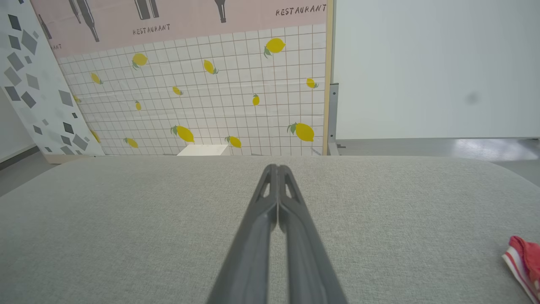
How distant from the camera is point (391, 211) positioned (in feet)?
0.917

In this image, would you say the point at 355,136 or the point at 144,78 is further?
the point at 355,136

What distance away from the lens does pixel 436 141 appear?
105.1 centimetres

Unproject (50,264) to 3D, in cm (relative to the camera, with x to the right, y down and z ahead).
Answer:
(-28.5, 14.7, 25.1)

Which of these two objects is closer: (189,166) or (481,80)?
(189,166)

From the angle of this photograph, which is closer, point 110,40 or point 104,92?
point 110,40

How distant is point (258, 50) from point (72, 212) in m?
0.746

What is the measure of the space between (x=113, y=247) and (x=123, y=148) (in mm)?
1121

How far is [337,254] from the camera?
0.230 meters

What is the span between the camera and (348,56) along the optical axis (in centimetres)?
92.6

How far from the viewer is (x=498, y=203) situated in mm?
279

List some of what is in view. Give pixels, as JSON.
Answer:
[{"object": "garment", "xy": [523, 259]}]

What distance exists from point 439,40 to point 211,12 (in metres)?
0.936

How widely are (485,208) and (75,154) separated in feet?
6.054

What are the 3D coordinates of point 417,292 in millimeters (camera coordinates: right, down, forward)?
(139, 134, 190)

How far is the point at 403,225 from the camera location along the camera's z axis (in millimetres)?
257

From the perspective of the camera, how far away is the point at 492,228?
24.3 centimetres

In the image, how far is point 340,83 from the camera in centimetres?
98.1
